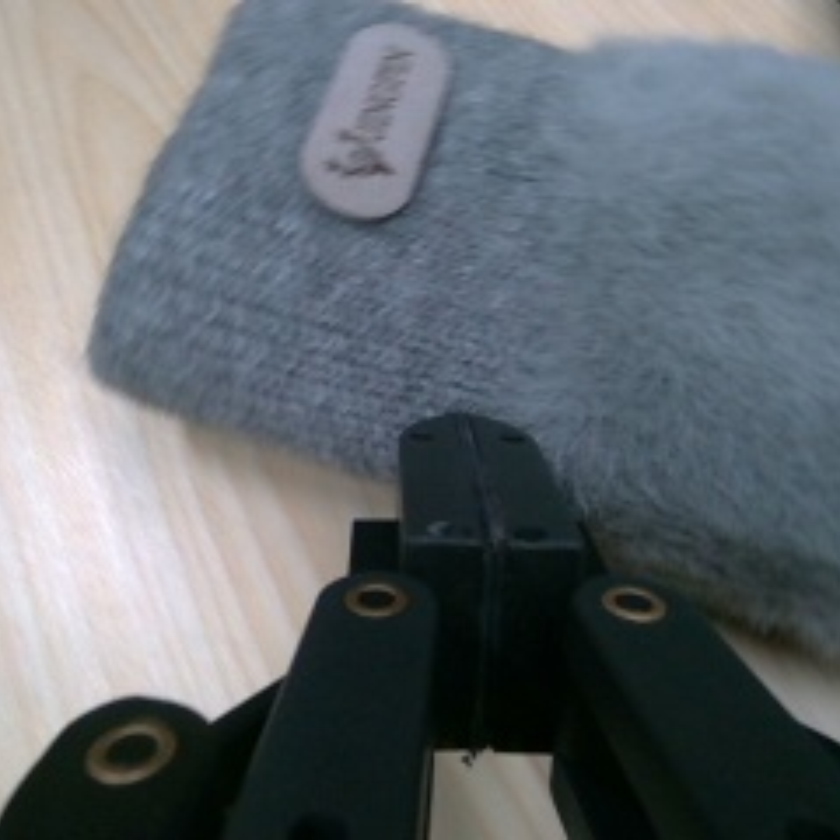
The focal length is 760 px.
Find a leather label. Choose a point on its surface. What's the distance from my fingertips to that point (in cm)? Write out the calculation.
Where the fingertips would meet: pixel (444, 463), depth ≈ 11.2 cm
Leather label: pixel (376, 120), depth ≈ 12.6 cm
Forward = object depth − fingertip depth = 12.6 − 11.2 = 1.4 cm
Right of the fingertips ≈ -1.0 cm
Down from the fingertips ≈ -5.6 cm
Distance = √(forward² + right² + down²) = √(1.4² + (-1.0)² + (-5.6)²) = 5.9 cm
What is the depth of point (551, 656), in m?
0.076
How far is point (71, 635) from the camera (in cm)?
12.3
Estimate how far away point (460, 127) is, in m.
0.131
